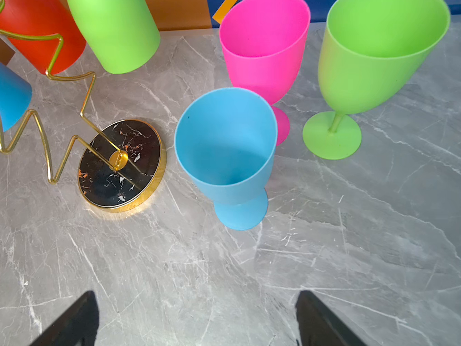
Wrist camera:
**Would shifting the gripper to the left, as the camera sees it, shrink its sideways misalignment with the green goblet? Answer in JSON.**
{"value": "no"}

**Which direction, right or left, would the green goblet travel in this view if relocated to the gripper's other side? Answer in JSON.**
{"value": "left"}

